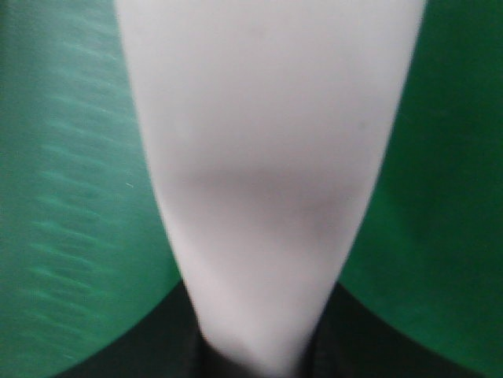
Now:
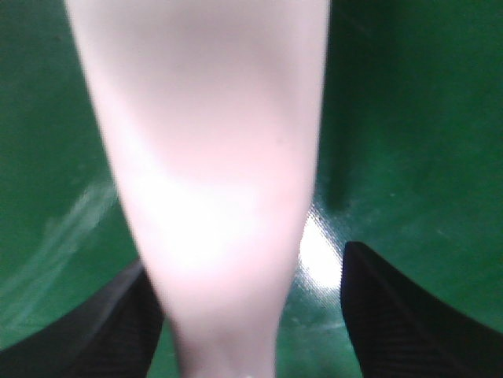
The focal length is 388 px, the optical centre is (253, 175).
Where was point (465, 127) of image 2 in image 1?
[420, 256]
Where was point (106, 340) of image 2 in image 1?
on the gripper
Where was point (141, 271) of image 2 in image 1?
on the gripper
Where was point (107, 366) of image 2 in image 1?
on the gripper
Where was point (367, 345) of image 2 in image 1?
on the gripper
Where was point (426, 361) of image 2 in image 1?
on the gripper
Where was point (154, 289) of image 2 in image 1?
on the gripper
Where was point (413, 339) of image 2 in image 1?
on the gripper
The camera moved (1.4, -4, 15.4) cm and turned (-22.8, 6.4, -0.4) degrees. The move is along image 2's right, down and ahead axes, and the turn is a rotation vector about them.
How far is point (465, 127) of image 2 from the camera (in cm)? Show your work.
Match in image 1: (420, 256)
Lens distortion: small
Corrected for the turn = (420, 256) rotated by (22.8, -6.4, 0.4) degrees = (370, 100)
Parallax in x = 370 - 465 = -95 px
Pixels from centre = 370 - 253 = 117 px
Depth = (focal length × move right - pixels from centre × move ahead) / parallax = (388 × 1.4 - 117 × 15.4) / (-95) = (543.2 - 1801.8) / (-95) = -1258.6 / (-95) = 13.2 cm
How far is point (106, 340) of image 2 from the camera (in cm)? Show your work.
Match in image 1: it moves with the camera, so can't triangulate
Estimated depth ≈ 7.4 cm
